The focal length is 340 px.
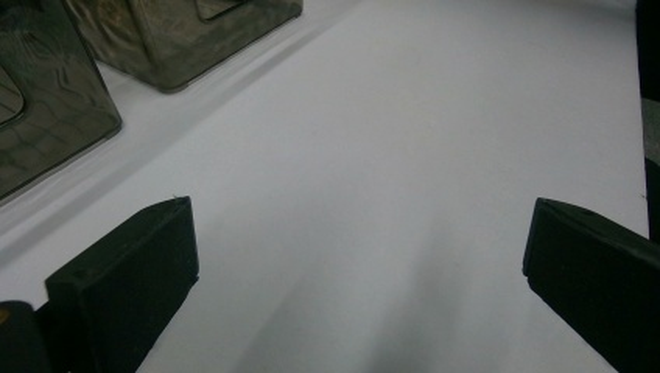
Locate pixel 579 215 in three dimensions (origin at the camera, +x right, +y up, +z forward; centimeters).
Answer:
(5.4, -0.6, 7.2)

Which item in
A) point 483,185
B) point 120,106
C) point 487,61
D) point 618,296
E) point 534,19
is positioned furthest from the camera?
point 534,19

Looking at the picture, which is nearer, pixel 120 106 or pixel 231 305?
pixel 231 305

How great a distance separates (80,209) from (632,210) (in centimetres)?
27.1

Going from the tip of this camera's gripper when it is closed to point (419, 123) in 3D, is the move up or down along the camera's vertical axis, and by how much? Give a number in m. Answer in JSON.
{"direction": "up", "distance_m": 0.046}

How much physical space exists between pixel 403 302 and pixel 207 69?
0.19 m

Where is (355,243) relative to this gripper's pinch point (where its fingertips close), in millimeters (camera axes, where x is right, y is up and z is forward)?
(2, -18, 37)

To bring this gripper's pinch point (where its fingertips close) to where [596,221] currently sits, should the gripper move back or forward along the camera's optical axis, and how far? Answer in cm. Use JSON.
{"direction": "back", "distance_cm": 4.3}

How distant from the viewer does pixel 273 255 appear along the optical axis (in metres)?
0.14

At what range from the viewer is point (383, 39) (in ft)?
0.89

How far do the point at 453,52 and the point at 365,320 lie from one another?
0.742 feet

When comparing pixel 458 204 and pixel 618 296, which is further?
pixel 458 204

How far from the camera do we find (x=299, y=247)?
14.8 cm

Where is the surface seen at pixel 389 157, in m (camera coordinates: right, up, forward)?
(0.033, 0.016, 0.187)

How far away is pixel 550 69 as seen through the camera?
260 millimetres

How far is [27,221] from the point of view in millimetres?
146

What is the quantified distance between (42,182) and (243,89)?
0.383ft

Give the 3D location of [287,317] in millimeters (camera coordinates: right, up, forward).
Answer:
(-16, -50, 128)

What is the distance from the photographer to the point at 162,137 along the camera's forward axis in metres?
0.18

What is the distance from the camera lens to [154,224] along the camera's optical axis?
2.97 inches

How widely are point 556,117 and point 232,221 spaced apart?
0.703 feet

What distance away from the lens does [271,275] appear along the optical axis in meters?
0.14

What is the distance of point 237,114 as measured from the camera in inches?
7.93

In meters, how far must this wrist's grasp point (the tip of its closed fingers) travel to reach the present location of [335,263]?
0.04

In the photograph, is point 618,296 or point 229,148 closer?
point 618,296

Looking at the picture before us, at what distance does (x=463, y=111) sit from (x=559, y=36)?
16.5 centimetres

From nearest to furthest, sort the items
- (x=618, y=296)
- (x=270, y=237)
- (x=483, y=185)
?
(x=618, y=296)
(x=270, y=237)
(x=483, y=185)
